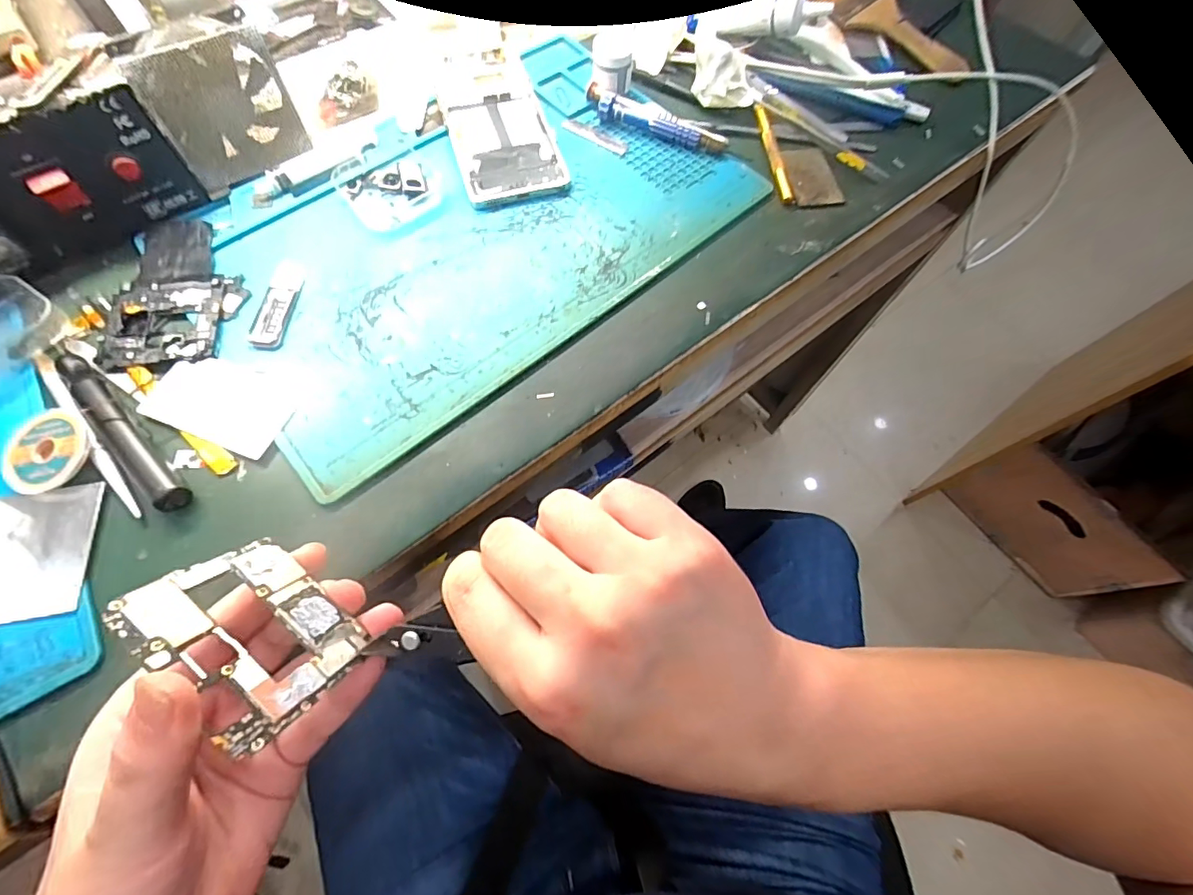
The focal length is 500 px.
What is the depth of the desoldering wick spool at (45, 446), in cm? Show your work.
Edges: (3, 452), (90, 452)
Real size across the line of sight ≈ 4.7 cm
Size in the image = 90 − 3 = 87 px
Depth = focal length × real size ÷ size in the image = 500 × 4.7 ÷ 87 = 27.0 cm
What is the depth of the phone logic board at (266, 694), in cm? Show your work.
Edges: (168, 573), (300, 717)
Real size across the line of sight ≈ 7.0 cm
Size in the image = √((300 − 168)² + (717 − 573)²) = 195 px
Depth = focal length × real size ÷ size in the image = 500 × 7.0 ÷ 195 = 17.9 cm
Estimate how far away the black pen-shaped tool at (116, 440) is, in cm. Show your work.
Edges: (58, 351), (181, 509)
Real size across the line of sight ≈ 11.0 cm
Size in the image = √((181 − 58)² + (509 − 351)²) = 200 px
Depth = focal length × real size ÷ size in the image = 500 × 11.0 ÷ 200 = 27.5 cm
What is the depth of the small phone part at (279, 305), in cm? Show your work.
Edges: (293, 262), (261, 349)
Real size across the line of sight ≈ 6.0 cm
Size in the image = √((293 − 261)² + (349 − 262)²) = 93 px
Depth = focal length × real size ÷ size in the image = 500 × 6.0 ÷ 93 = 32.3 cm
